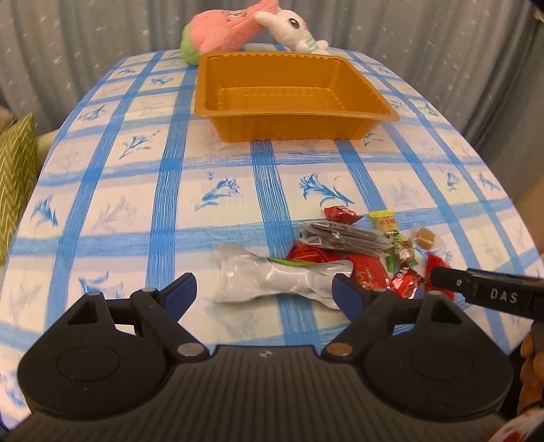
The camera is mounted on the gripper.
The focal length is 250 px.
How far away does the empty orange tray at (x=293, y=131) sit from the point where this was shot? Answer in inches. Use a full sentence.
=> The empty orange tray at (x=293, y=131) appears at a camera distance of 12.5 in.
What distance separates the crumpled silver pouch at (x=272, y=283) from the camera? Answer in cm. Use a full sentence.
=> Looking through the camera, the crumpled silver pouch at (x=272, y=283) is about 19.5 cm away.
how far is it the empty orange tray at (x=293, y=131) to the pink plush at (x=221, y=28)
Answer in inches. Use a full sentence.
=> distance from the empty orange tray at (x=293, y=131) to the pink plush at (x=221, y=28) is roughly 12.6 in
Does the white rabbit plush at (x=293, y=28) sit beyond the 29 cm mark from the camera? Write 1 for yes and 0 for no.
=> 1
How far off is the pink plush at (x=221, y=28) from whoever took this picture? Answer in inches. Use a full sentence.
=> The depth of the pink plush at (x=221, y=28) is 16.4 in.
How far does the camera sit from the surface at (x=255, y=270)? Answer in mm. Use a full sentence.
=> The distance between the lens and the surface at (x=255, y=270) is 200 mm.
